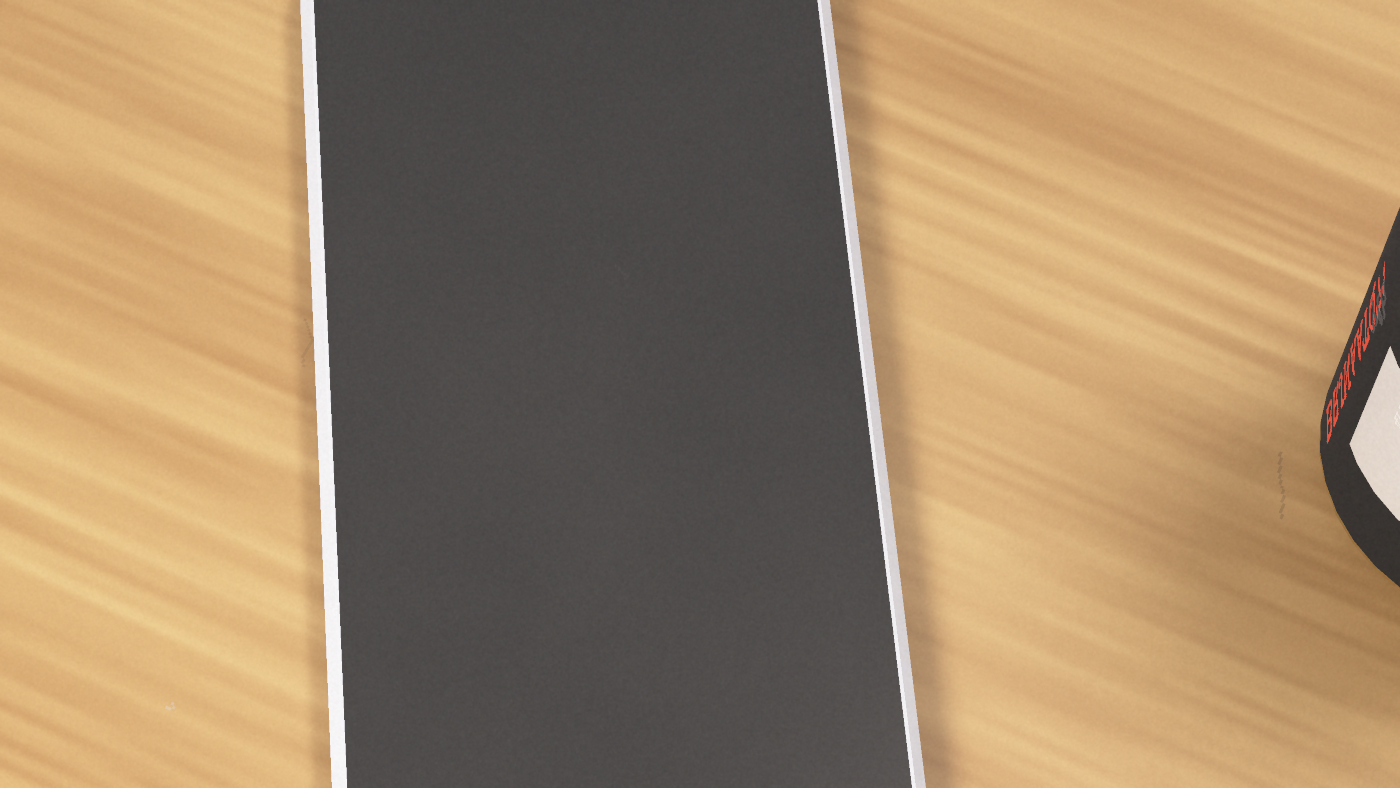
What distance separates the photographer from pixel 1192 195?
1.719ft

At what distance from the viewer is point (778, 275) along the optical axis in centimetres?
50.6

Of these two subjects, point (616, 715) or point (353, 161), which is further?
point (353, 161)

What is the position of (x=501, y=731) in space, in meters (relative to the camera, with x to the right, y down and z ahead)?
(-0.026, 0.044, 0.472)

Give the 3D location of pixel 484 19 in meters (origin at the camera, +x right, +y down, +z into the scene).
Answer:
(-0.031, -0.054, 0.524)

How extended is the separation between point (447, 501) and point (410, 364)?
2.2cm

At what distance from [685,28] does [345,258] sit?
2.41 inches

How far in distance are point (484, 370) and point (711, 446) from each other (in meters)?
0.033

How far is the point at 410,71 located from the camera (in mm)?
520

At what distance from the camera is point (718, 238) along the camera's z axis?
50.8 cm

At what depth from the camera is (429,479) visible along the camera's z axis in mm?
489

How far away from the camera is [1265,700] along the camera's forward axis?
19.17 inches

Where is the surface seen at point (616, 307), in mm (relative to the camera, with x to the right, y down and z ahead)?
(-11, -12, 503)

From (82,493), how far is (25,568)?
13 mm

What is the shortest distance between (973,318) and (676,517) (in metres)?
0.056

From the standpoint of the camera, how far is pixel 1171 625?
49.2 cm

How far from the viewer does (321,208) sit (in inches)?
20.03

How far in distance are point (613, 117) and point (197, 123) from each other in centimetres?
6.0

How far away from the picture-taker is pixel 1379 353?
464 mm
